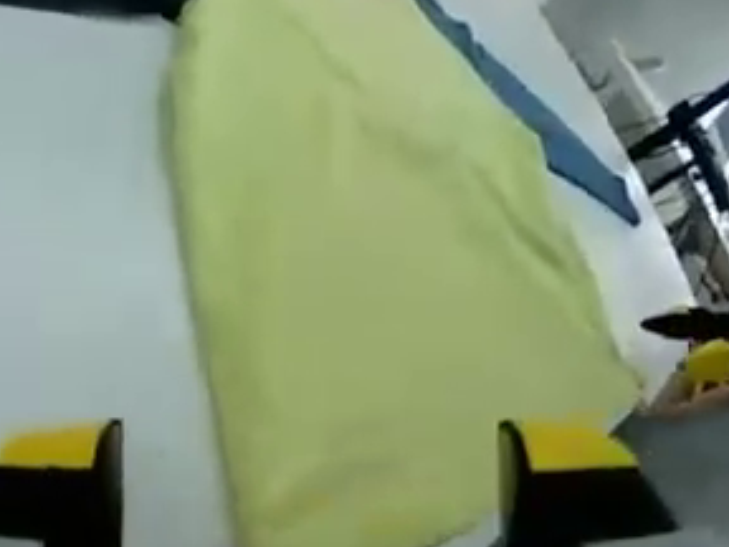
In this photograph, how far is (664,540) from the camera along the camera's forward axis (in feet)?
0.223

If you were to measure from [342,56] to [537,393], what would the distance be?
0.234 meters

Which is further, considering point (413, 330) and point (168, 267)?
point (413, 330)

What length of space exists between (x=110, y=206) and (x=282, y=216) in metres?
0.073

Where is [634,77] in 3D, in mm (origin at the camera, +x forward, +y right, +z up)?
(2088, 1253, 838)

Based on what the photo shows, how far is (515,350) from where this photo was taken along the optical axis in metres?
0.302

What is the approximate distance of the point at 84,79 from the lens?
0.176 m

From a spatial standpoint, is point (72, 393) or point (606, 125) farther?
point (606, 125)

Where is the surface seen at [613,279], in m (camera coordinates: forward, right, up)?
(0.496, 0.251, -0.013)

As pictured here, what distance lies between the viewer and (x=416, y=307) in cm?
25.5

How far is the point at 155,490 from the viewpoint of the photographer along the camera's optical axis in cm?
14.0

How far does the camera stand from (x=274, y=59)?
257mm

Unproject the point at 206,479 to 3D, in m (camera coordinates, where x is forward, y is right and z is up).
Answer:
(0.153, -0.047, -0.066)

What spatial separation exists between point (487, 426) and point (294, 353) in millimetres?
116

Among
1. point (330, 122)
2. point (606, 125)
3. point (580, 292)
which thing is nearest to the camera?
point (330, 122)

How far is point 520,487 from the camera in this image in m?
0.093

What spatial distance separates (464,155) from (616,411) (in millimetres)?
229

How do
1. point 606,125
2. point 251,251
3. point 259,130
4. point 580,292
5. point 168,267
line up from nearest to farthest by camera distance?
point 168,267 → point 251,251 → point 259,130 → point 580,292 → point 606,125

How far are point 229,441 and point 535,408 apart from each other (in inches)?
7.60

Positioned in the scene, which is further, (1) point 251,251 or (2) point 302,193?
(2) point 302,193

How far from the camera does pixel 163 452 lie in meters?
0.147

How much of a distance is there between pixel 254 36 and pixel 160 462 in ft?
0.687

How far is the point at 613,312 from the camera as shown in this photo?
0.454 metres
